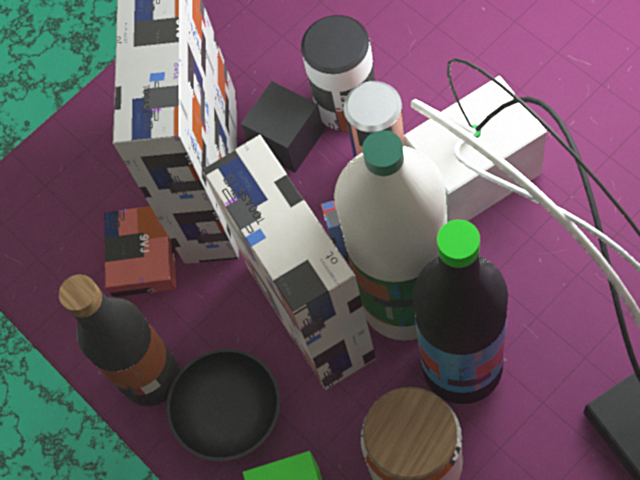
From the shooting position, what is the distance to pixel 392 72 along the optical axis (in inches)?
49.11

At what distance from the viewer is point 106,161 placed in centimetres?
124.6

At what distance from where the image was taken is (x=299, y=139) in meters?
1.180

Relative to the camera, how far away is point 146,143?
0.954 metres

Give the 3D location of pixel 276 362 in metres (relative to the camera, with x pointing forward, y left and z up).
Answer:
(1.136, 0.042, -0.118)

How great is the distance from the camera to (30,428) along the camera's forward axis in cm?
201.3

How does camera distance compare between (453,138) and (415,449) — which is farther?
(453,138)

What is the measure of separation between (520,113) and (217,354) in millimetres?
365

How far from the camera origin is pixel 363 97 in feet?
3.560

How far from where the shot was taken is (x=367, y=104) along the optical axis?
108.2 cm

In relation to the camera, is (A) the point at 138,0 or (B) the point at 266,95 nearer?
(A) the point at 138,0

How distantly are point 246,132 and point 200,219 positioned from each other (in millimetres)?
139

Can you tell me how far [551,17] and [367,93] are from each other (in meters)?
0.279

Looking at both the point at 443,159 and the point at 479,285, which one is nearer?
the point at 479,285

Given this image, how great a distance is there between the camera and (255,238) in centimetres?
94.9

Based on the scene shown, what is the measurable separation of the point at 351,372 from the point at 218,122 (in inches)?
10.65

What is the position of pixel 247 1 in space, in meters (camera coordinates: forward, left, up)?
(1.305, 0.080, 0.264)
